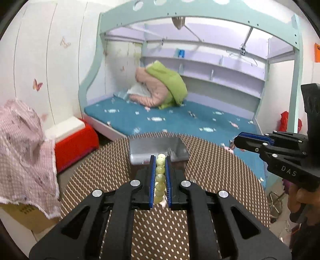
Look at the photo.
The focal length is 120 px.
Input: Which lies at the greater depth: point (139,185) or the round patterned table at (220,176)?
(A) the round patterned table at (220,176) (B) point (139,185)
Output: A
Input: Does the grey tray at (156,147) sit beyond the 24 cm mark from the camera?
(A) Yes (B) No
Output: A
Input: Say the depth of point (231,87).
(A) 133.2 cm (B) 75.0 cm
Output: A
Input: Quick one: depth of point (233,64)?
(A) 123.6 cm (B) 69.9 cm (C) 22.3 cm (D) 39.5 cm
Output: A
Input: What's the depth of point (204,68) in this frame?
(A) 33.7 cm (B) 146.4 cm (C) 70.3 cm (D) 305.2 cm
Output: B
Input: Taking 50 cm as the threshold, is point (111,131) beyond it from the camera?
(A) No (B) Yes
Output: B
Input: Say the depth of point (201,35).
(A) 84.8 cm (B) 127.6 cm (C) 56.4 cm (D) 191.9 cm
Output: B
